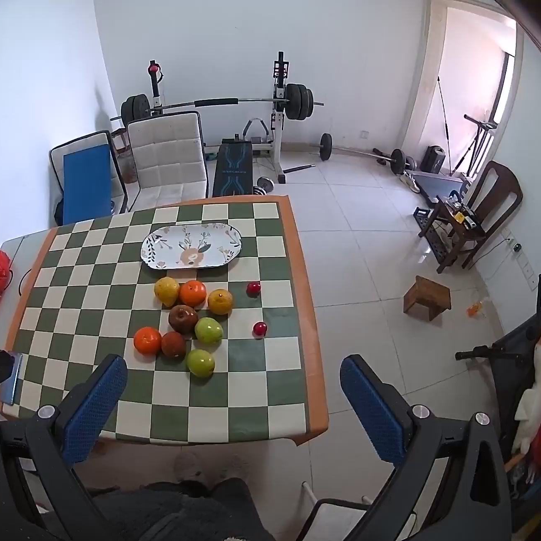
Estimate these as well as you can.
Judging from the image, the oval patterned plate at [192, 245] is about 10.9 in long.
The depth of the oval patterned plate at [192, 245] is 27.3 in.
